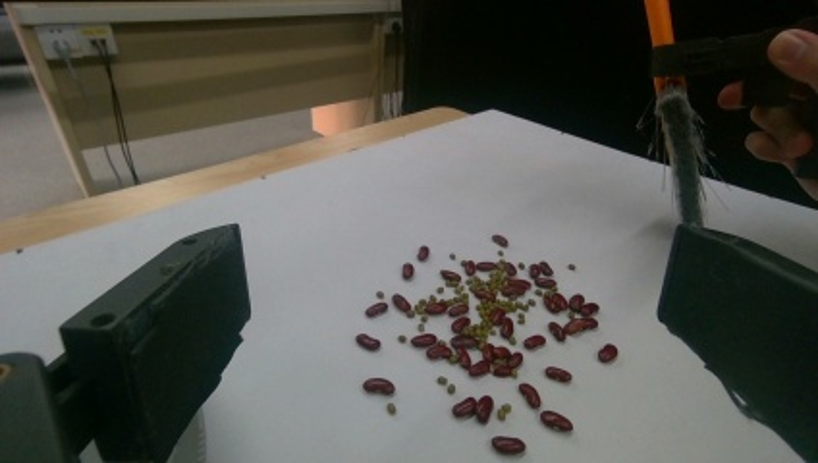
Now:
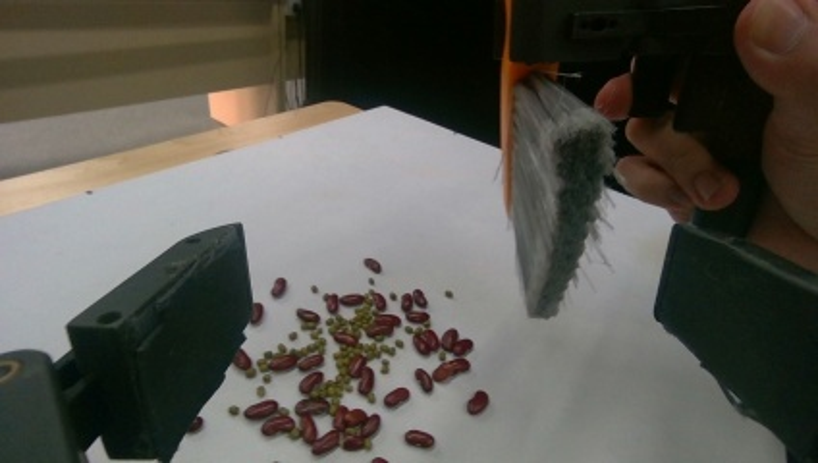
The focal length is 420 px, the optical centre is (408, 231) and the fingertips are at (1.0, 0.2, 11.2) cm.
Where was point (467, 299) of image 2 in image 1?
[590, 272]
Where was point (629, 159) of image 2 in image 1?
[754, 133]
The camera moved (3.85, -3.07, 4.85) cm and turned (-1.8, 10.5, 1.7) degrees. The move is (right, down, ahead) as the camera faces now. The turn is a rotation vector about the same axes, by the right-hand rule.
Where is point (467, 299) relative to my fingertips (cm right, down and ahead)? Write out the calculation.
In image 1: (590, 272)
Lens distortion: small
Without the rotation = (590, 272) rotated by (1.8, -10.5, -1.7) degrees = (505, 253)
Parallax in y = 253 − 299 = -46 px
Pixels from centre = 253 − 231 = 22 px
Depth = (focal length × move down − pixels from centre × move ahead) / parallax = (420 × (-3.07) − 22 × 4.85) / (-46) = (-1289.4 − 106.7) / (-46) = -1396.1 / (-46) = 30.3 cm
Right of the camera = (x − centre x) × depth / focal length = (467 − 408) × 30.3 / 420 = 4.3 cm
Down from the camera = (y − centre y) × depth / focal length = (299 − 231) × 30.3 / 420 = 4.9 cm
Offset = (right, down, depth) − fingertips = (4.3, 4.9, 30.3) − (1.0, 0.2, 11.2) = (3.3, 4.7, 19.1) cm
Between the fingers? no
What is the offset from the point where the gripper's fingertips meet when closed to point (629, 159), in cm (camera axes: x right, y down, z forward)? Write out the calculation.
In image 1: (754, 133)
Lens distortion: small
Without the rotation = (754, 133) rotated by (1.8, -10.5, -1.7) degrees = (640, 123)
Parallax in y = 123 − 159 = -36 px
Pixels from centre = 123 − 231 = -108 px
Depth = (focal length × move down − pixels from centre × move ahead) / parallax = (420 × (-3.07) − (-108) × 4.85) / (-36) = (-1289.4 − (-523.8)) / (-36) = -765.6 / (-36) = 21.3 cm
Right of the camera = (x − centre x) × depth / focal length = (629 − 408) × 21.3 / 420 = 11.2 cm
Down from the camera = (y − centre y) × depth / focal length = (159 − 231) × 21.3 / 420 = -3.7 cm
Offset = (right, down, depth) − fingertips = (11.2, -3.7, 21.3) − (1.0, 0.2, 11.2) = (10.2, -3.9, 10.1) cm
Between the fingers? no
